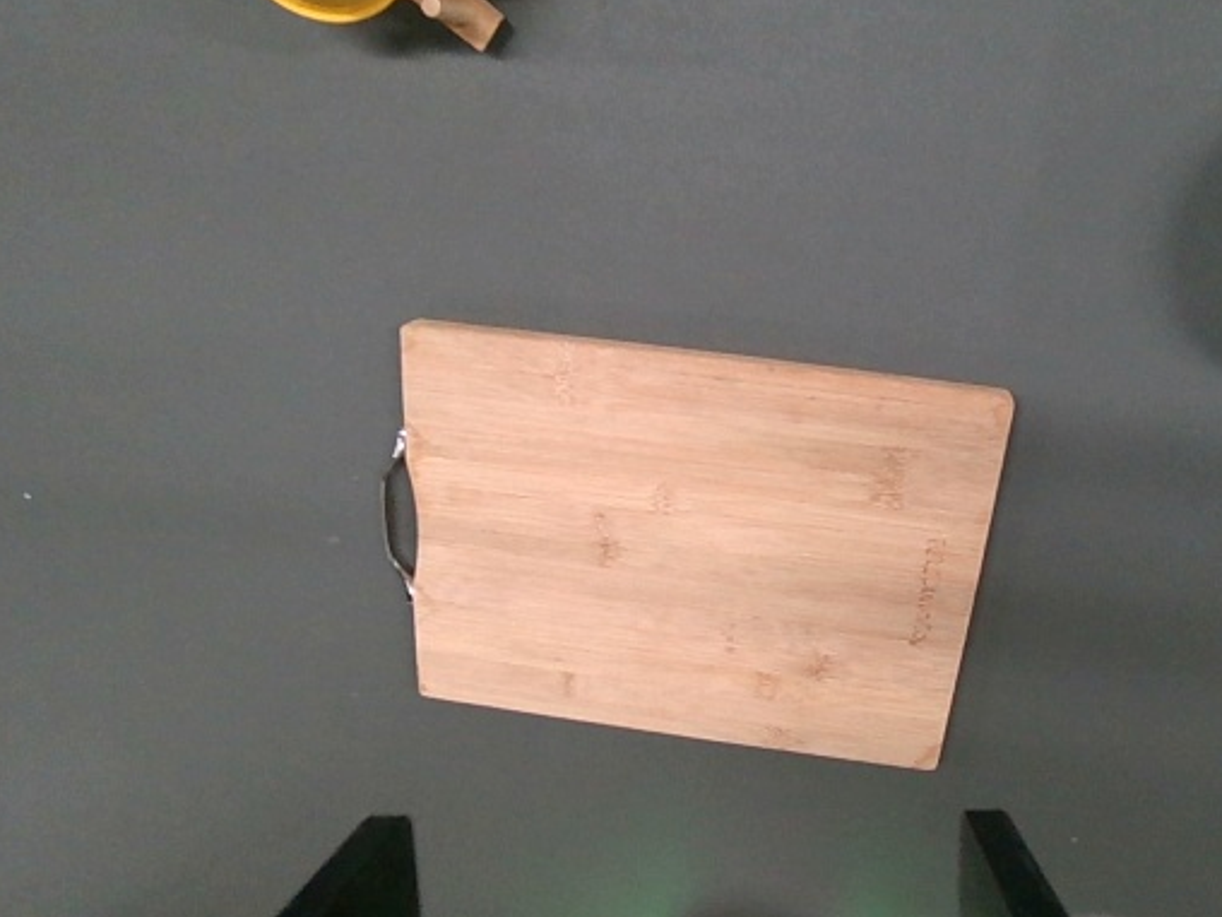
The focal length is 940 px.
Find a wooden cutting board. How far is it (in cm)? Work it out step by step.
Position in the image: (725, 547)
Edges: (416, 509), (974, 580)
Size in the image = sqrt((974 - 416)^2 + (580 - 509)^2) = 562 px
Actual size: about 32.5 cm
Depth = focal length * actual size / size in the image = 940 * 32.5 / 562 = 54.4 cm
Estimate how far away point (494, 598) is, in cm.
56.1
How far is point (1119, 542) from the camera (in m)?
0.519
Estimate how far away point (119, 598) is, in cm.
60.2
